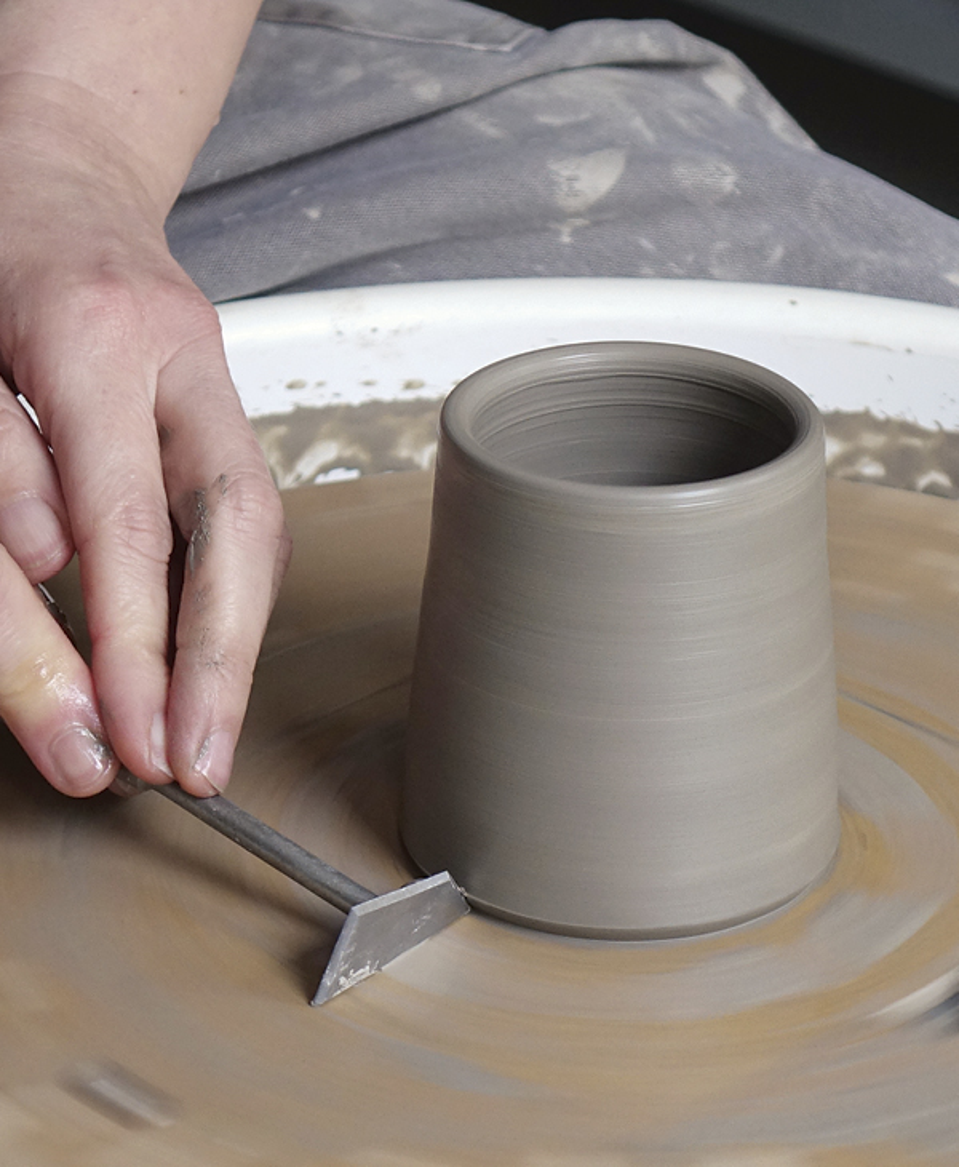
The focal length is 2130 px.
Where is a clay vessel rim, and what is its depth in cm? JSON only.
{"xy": [651, 366], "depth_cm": 46.4}
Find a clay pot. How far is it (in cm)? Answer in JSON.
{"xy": [627, 646], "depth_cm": 41.3}
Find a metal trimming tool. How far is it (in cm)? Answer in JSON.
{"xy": [338, 889], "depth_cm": 42.6}
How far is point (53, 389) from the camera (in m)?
0.475
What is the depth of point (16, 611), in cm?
44.7
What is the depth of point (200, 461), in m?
0.471
